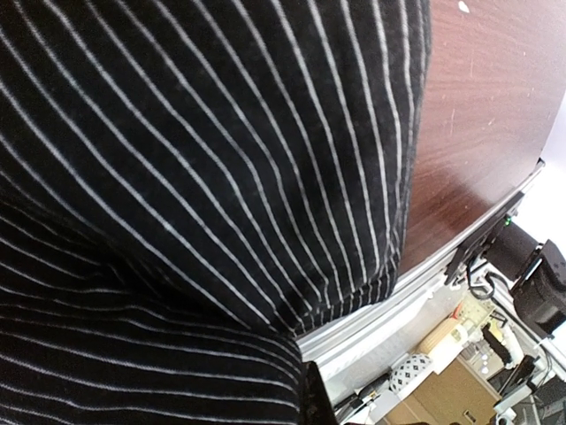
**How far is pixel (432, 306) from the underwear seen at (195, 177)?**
428 millimeters

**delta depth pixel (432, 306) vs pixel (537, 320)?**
148 millimeters

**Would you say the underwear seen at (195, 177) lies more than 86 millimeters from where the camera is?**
no

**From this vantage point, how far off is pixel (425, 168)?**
135 millimeters

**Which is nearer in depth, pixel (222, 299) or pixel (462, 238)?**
pixel (222, 299)

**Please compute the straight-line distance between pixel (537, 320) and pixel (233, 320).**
349 millimeters

